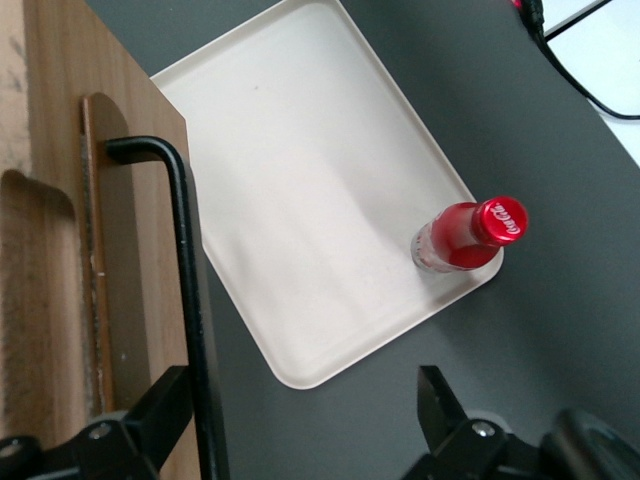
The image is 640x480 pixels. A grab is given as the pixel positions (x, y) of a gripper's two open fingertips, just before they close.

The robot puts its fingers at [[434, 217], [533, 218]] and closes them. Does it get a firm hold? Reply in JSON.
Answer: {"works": true}

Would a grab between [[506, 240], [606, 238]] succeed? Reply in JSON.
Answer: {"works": false, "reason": "finger_hits_object"}

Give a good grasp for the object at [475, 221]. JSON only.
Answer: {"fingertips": [[469, 192], [498, 264]]}

